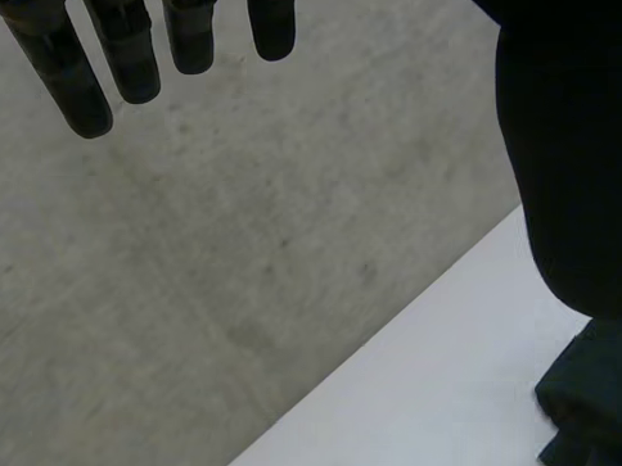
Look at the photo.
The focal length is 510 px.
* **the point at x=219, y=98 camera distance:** 627 mm
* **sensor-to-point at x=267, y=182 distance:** 638 mm
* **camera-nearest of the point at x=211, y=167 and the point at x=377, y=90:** the point at x=211, y=167
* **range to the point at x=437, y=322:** 580 mm
